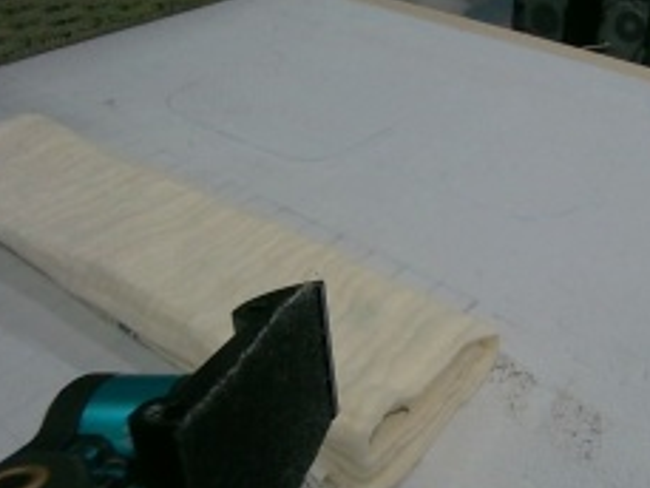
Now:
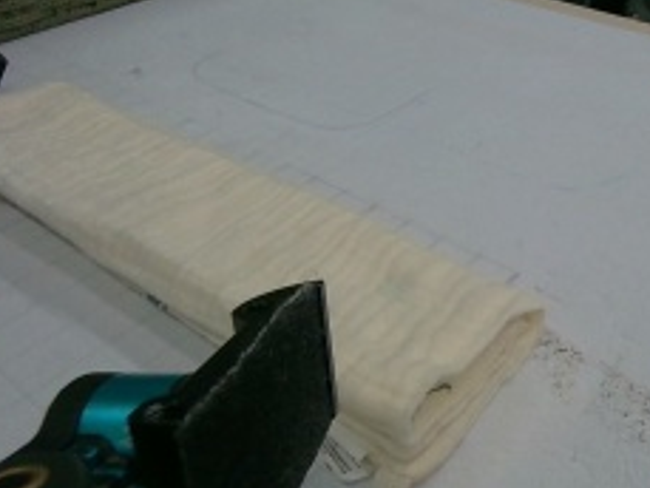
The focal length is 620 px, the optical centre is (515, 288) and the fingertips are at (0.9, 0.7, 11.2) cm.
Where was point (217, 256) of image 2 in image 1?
[187, 286]
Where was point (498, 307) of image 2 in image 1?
[455, 334]
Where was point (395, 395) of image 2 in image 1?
[354, 418]
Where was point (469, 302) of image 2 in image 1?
[428, 328]
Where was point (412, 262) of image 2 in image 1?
[375, 291]
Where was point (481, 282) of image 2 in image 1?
[440, 309]
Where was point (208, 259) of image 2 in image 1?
[179, 289]
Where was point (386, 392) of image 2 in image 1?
[346, 415]
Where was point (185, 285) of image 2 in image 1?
[156, 314]
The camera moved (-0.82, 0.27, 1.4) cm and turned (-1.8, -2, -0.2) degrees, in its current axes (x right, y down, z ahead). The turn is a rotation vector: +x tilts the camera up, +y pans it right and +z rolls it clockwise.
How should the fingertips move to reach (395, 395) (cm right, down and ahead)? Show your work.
In image 1: (354, 418)
Lens distortion: small
Corrected for the turn = (354, 418) rotated by (1.8, 2, 0.2) degrees = (377, 396)
Shift in x = 377 - 395 = -18 px
Pixels from centre = 377 - 515 = -138 px
Depth = (focal length · move right - pixels from centre · move ahead) / shift = (620 · (-0.82) - (-138) · 1.4) / (-18) = (-508.4 - (-193.2)) / (-18) = -315.2 / (-18) = 17.5 cm
Right of the camera = (x - centre x) · depth / focal length = (395 - 515) · 17.5 / 620 = -3.4 cm
Down from the camera = (y - centre y) · depth / focal length = (395 - 288) · 17.5 / 620 = 3.0 cm
Offset = (right, down, depth) - fingertips = (-3.4, 3.0, 17.5) - (0.9, 0.7, 11.2) = (-4.3, 2.3, 6.3) cm
If I closed now, would that point be between the fingertips? no
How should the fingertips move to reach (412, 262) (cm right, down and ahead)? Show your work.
In image 1: (375, 291)
Lens distortion: small, but there's too little parallax to triangulate reliably
Estimated depth ≈ 21.7 cm
Right of the camera = (x - centre x) · depth / focal length = (412 - 515) · 21.7 / 620 = -3.6 cm
Down from the camera = (y - centre y) · depth / focal length = (262 - 288) · 21.7 / 620 = -0.9 cm
Offset = (right, down, depth) - fingertips = (-3.6, -0.9, 21.7) - (0.9, 0.7, 11.2) = (-4.5, -1.6, 10.5) cm
If I closed now, would that point be between the fingertips? no
